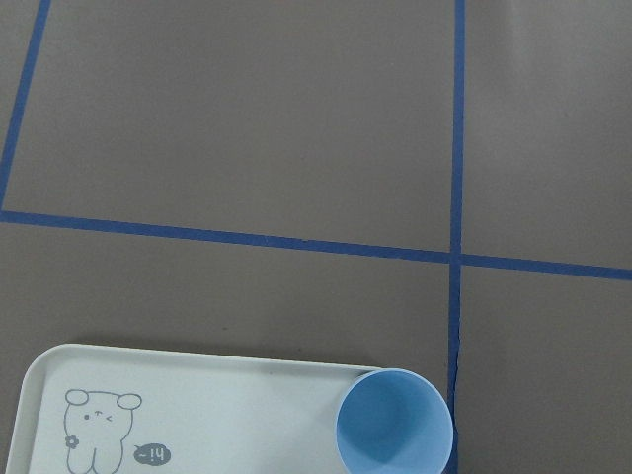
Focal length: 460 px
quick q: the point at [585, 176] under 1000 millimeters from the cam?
yes
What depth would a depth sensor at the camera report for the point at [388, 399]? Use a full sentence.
The point at [388, 399] appears at a camera distance of 369 millimeters.
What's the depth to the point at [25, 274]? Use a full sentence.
Seen from the camera, the point at [25, 274] lies at a depth of 383 millimeters.
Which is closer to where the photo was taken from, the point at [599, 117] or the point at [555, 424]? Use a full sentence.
Of the point at [599, 117] and the point at [555, 424], the lower depth value goes to the point at [555, 424].
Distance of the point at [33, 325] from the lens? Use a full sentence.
The z-distance from the camera to the point at [33, 325] is 375 millimeters.
